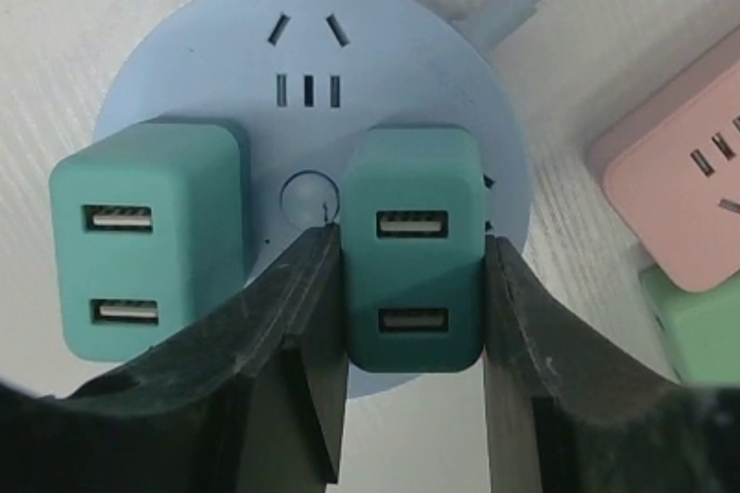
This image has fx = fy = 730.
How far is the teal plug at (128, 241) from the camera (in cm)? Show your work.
Actual span ≈ 3.7 cm
Edges: (56, 245), (248, 237)
Apparent span = √((248 - 56)² + (245 - 237)²) = 192 px
Distance from the camera = focal length × actual span / apparent span = 730 × 3.7 / 192 = 14.1 cm
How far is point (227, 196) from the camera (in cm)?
14.9
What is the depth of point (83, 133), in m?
0.196
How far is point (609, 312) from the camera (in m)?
0.210
